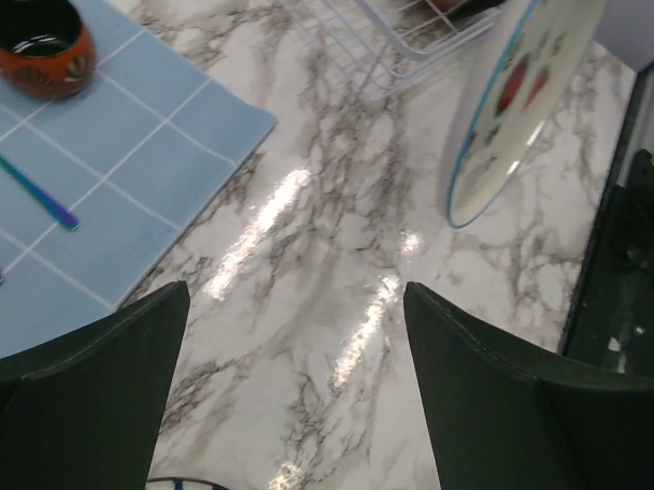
Forward distance along the gripper's pointing direction, fingertips to the held plate seen at column 514, row 95, in mm? Tell me briefly.

Close to 184 millimeters.

What's the lateral misalignment of the held plate seen at column 514, row 95 relative to the jaws, in mm? Tell me briefly.

Close to 148 millimeters right.

